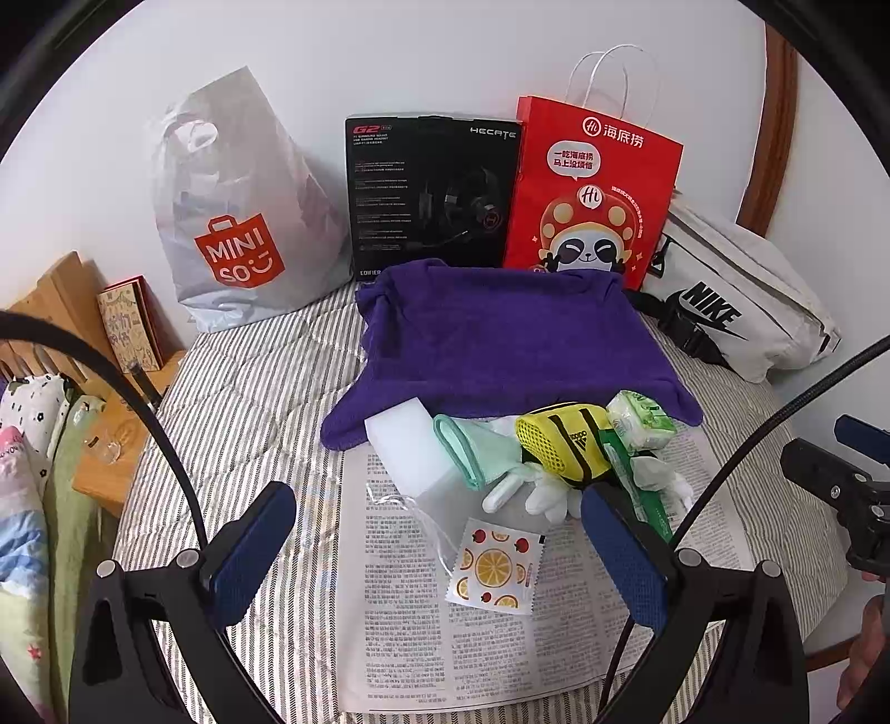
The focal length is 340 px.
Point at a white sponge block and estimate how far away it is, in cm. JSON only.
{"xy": [409, 451], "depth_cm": 25.2}
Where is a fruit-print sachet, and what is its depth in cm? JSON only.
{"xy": [493, 566], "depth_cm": 22.2}
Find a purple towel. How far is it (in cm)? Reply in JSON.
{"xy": [512, 340], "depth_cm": 38.2}
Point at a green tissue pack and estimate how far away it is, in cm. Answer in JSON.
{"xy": [640, 421], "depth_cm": 26.7}
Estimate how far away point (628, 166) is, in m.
0.327
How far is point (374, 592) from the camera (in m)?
0.205
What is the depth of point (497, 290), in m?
0.438
